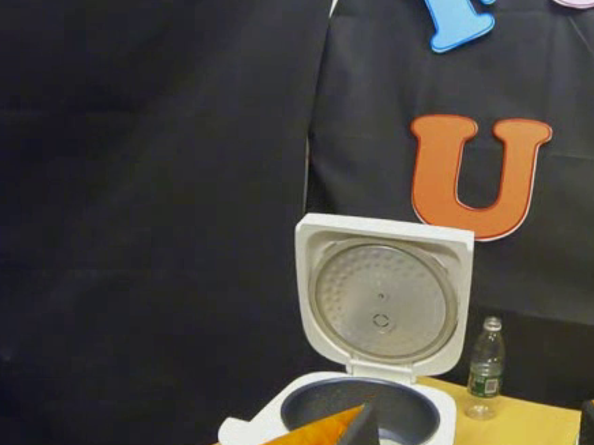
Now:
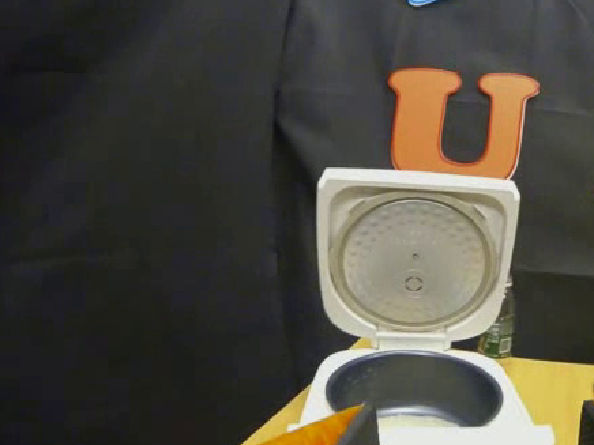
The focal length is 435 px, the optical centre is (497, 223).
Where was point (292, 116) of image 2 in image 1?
[325, 158]
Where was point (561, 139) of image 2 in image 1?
[575, 185]
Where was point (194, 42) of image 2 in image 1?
[231, 88]
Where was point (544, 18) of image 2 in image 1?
[559, 60]
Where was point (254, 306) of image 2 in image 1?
[282, 328]
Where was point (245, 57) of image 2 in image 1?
[281, 102]
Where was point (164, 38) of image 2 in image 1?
[203, 84]
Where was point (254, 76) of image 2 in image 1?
[290, 120]
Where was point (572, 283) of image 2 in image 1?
[581, 332]
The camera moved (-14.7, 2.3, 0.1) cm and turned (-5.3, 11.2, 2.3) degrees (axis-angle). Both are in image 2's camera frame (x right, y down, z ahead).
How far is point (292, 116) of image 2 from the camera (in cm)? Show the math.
Match in image 1: (325, 158)
Lens distortion: too large to triangulate
Estimated depth ≈ 82.7 cm
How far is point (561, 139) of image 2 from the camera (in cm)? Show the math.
Match in image 1: (575, 185)
Lens distortion: too large to triangulate
Estimated depth ≈ 84.7 cm
